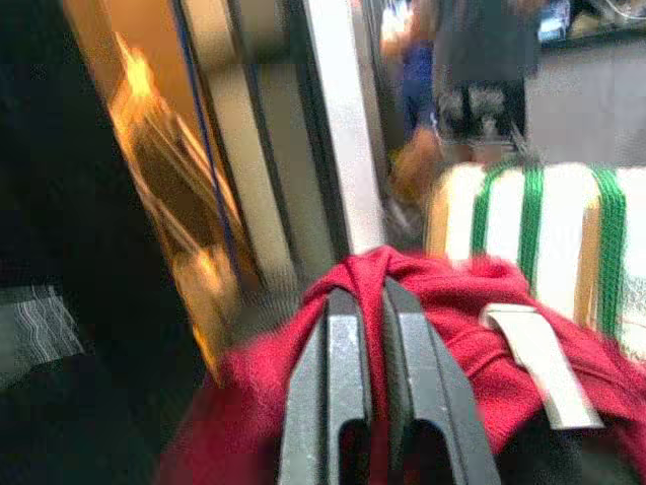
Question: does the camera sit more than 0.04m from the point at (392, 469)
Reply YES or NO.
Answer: YES

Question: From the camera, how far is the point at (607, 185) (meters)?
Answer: approximately 0.281m

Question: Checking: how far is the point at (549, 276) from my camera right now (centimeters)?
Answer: approximately 30.3cm

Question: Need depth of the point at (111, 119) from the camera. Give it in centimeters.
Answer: approximately 49.2cm

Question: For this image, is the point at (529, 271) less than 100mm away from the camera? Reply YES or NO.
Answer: NO

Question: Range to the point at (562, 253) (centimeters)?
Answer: approximately 29.7cm

